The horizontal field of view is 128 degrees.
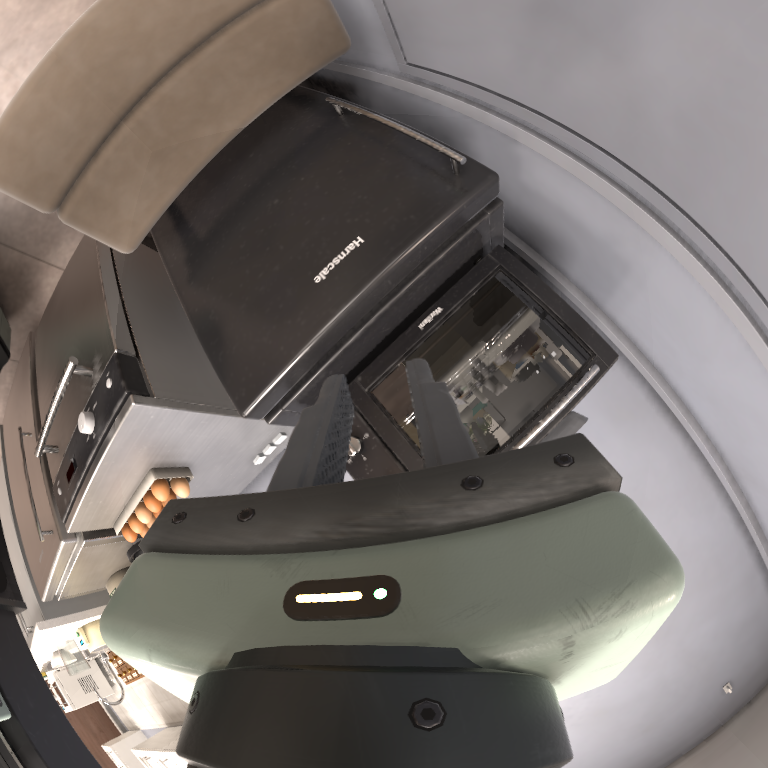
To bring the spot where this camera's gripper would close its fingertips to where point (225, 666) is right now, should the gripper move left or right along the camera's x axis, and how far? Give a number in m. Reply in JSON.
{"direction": "left", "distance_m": 0.022}

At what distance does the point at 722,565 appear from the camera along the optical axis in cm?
53.2

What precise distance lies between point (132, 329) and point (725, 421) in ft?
4.064

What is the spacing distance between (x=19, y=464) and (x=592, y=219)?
164.0 cm

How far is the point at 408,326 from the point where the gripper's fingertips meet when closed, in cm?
42.5

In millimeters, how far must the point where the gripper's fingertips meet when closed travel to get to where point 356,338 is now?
329

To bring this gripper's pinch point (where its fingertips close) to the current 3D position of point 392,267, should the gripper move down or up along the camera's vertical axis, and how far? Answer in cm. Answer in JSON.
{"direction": "up", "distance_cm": 15.5}

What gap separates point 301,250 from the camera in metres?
0.479

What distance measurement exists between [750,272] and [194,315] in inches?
33.52

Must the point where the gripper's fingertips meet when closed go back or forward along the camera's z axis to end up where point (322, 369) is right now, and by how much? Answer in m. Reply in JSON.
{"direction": "forward", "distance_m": 0.324}

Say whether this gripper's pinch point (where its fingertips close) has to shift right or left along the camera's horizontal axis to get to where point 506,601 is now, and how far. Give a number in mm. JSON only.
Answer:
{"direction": "right", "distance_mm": 20}

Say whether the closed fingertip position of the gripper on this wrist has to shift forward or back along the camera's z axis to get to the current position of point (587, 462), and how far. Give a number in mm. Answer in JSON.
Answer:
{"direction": "back", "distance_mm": 124}

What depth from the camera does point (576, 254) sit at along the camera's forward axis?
24.67 inches

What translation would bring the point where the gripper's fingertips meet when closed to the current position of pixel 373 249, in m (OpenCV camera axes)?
(-0.012, -0.184, 0.256)

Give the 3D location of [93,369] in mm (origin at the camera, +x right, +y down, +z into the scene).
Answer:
(-551, -27, 488)

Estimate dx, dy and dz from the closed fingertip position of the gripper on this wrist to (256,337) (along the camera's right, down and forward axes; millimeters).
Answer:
(-184, -70, 292)

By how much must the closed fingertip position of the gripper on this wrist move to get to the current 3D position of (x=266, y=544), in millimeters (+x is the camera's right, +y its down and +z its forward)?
(-21, 30, -125)

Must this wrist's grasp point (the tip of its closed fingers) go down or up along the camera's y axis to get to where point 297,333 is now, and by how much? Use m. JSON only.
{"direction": "up", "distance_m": 0.071}

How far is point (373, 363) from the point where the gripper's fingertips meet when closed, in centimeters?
36.3

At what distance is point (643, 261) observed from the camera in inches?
17.78
